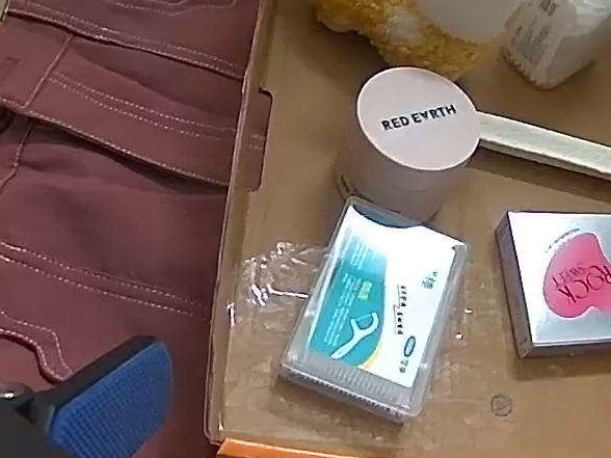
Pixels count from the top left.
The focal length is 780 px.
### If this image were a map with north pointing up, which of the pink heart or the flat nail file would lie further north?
the flat nail file

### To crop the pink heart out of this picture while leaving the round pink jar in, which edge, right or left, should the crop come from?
right

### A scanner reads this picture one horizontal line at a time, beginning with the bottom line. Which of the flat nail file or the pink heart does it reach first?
the pink heart

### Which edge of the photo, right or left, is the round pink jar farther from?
left

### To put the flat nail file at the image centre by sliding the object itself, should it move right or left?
left

